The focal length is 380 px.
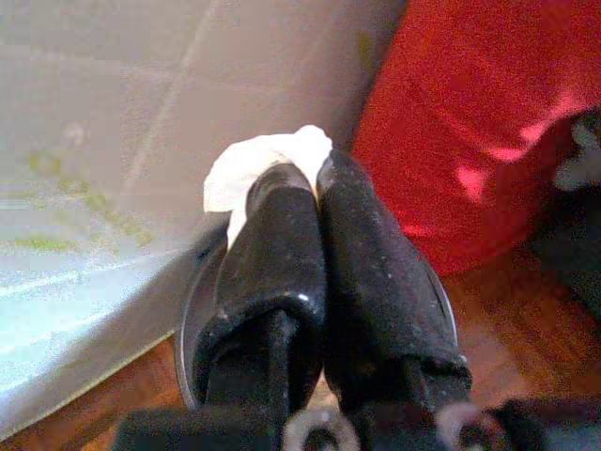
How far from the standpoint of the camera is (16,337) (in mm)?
321

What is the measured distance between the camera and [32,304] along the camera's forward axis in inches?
11.65

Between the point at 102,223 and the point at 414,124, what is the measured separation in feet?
0.77

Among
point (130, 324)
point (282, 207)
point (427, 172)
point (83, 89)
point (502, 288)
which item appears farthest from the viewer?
point (502, 288)

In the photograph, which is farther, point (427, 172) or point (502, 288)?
point (502, 288)

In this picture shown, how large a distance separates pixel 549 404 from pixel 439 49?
0.21 metres

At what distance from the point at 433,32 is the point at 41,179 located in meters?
0.23

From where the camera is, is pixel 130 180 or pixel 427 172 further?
pixel 427 172

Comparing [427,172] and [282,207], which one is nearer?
[282,207]

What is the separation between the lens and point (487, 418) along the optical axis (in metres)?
0.06

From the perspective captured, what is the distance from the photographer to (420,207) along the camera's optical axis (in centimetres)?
37.9

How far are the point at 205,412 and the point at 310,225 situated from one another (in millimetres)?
31

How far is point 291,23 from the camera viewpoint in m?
0.24

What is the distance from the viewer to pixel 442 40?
208 mm

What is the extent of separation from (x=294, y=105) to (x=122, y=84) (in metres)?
0.15

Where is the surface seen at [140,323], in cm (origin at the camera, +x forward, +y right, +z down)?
(50.6, -21.3, 13.6)

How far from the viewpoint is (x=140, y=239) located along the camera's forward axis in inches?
12.84

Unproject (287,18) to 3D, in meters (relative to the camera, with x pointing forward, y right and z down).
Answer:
(0.230, -0.007, -0.123)

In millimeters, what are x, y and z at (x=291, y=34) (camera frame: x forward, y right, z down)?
(244, -5, -121)

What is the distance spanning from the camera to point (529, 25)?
18.1 cm

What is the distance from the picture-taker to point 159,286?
0.44 meters

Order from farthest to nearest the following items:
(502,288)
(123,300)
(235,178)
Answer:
(502,288) > (123,300) > (235,178)

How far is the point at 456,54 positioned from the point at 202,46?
139 mm
